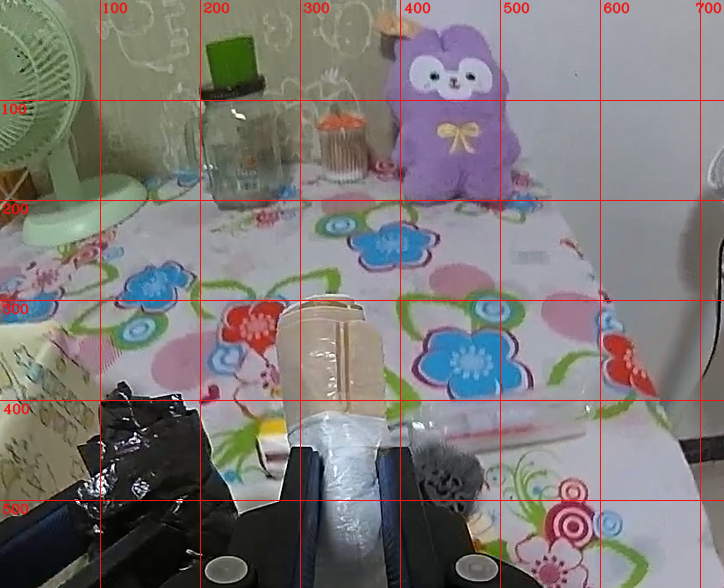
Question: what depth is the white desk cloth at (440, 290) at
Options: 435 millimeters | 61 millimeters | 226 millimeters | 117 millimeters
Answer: 435 millimeters

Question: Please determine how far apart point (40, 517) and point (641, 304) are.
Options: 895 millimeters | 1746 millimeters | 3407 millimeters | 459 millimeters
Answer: 895 millimeters

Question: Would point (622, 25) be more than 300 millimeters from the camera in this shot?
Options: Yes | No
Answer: Yes

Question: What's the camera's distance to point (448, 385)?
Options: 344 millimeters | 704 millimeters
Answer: 344 millimeters

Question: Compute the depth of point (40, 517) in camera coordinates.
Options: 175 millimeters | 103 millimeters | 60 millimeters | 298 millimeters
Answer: 103 millimeters

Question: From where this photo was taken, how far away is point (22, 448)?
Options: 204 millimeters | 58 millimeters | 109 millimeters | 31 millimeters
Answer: 204 millimeters

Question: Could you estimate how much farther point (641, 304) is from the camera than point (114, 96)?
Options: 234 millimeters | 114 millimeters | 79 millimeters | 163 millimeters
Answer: 163 millimeters

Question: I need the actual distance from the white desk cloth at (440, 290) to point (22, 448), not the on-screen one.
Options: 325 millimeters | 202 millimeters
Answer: 325 millimeters

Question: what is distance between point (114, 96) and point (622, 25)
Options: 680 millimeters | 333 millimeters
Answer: 680 millimeters

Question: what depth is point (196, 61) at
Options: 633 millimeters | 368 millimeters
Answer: 633 millimeters

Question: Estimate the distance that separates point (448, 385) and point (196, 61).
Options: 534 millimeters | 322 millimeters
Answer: 534 millimeters

